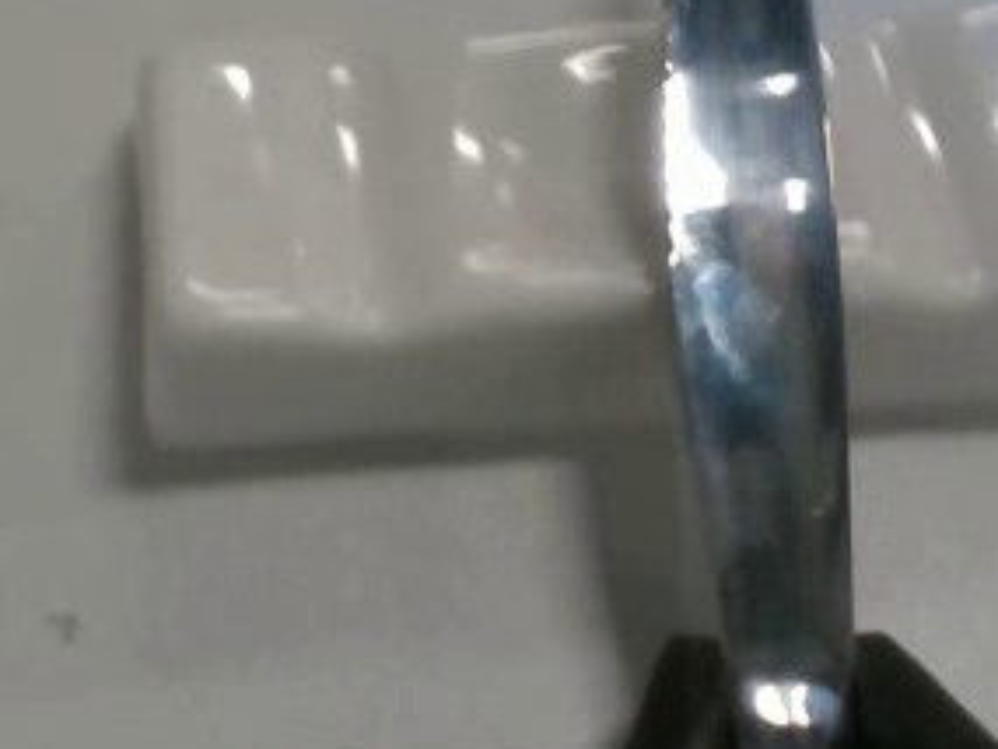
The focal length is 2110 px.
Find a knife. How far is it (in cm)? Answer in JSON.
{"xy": [751, 232], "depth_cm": 19.8}
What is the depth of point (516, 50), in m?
0.220
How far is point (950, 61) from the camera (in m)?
0.222
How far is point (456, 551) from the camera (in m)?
0.213
